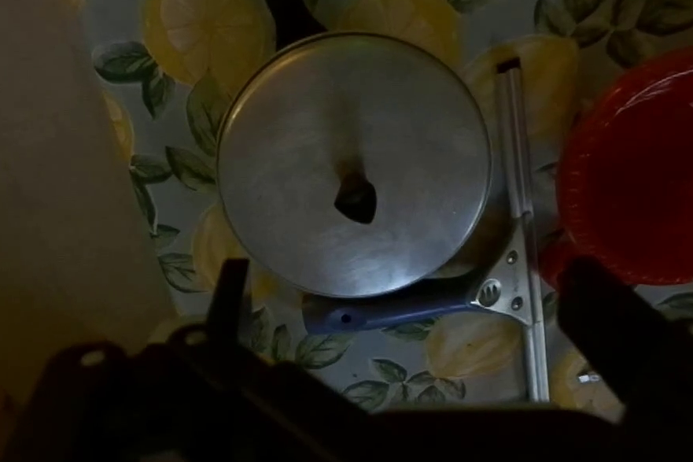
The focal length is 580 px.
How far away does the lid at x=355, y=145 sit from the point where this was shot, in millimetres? 316 mm.
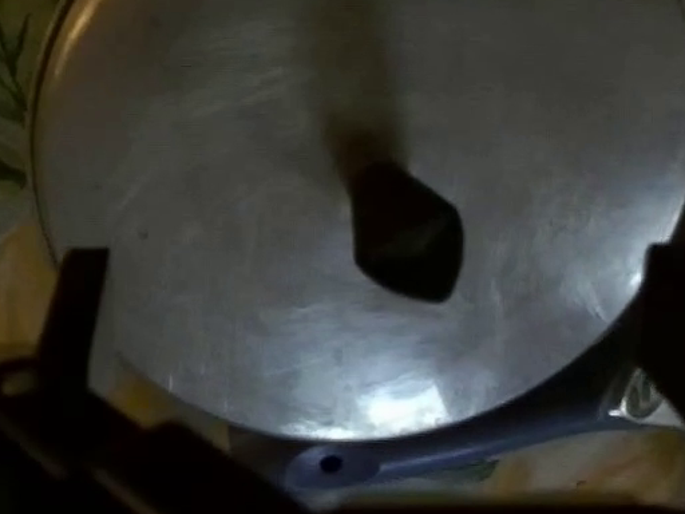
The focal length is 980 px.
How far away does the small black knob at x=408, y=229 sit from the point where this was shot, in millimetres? 192 mm.
